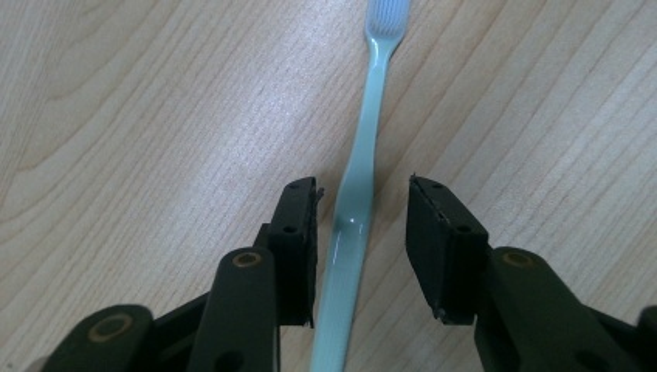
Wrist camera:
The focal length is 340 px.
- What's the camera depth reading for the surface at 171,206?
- Somewhere near 12cm.
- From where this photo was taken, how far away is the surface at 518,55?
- About 11cm.
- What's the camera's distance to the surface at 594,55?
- Looks like 10cm.
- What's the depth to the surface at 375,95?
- About 11cm.
